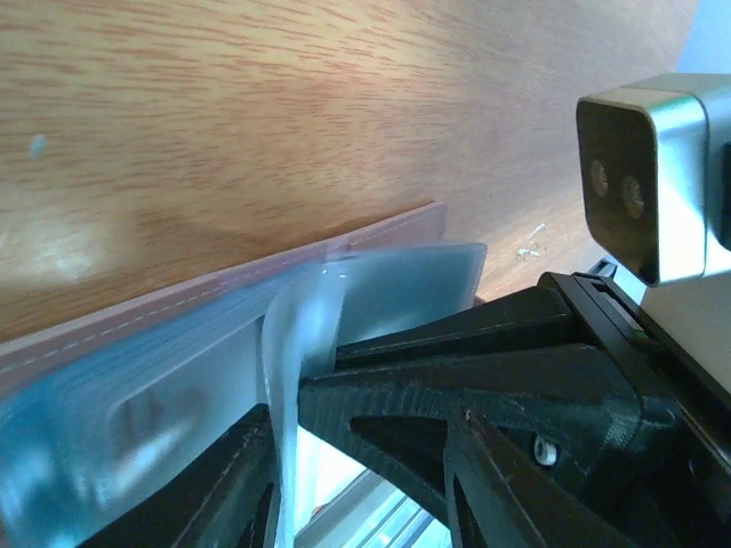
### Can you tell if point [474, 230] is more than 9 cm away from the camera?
Yep.

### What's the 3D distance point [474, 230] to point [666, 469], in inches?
5.0 in.

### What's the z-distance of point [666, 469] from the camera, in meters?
0.095 m.

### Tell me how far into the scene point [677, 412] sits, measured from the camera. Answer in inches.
3.6 in.

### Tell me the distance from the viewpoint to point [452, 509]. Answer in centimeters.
8.6 cm.

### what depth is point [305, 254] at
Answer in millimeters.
120 mm.

